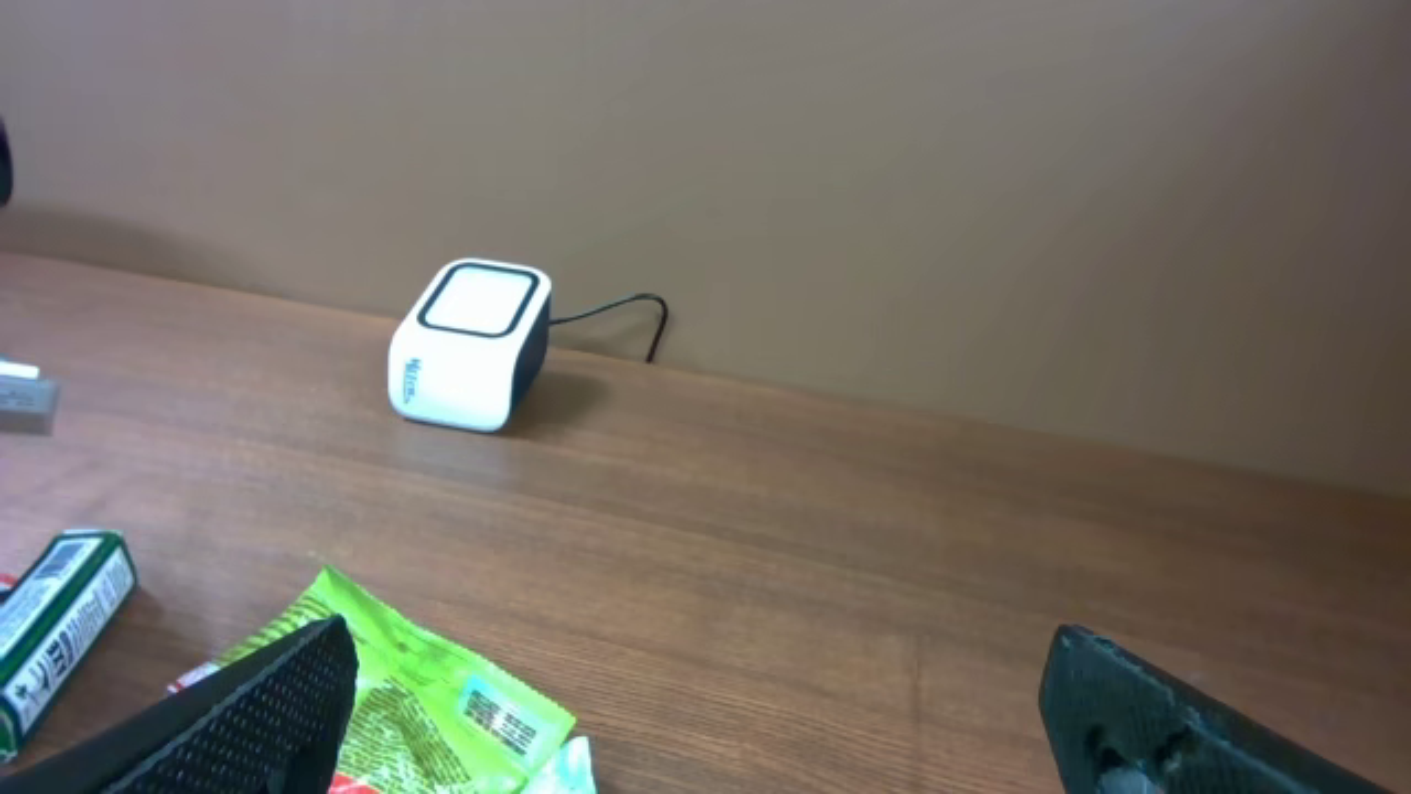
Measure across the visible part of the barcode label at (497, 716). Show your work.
Actual span ≈ 3.2 cm
Edge pixels: (465, 690), (532, 744)
Span in pixels = √((532 - 465)² + (744 - 690)²) = 86 px
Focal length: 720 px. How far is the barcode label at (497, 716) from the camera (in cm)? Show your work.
Depth = focal length × actual span / span in pixels = 720 × 3.2 / 86 = 26.8 cm
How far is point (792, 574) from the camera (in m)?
0.402
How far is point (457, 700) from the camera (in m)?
0.265
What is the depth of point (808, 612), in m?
0.375
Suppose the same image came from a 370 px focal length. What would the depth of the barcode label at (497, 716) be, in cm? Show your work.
Depth = focal length × actual span / span in pixels = 370 × 3.2 / 86 = 13.8 cm
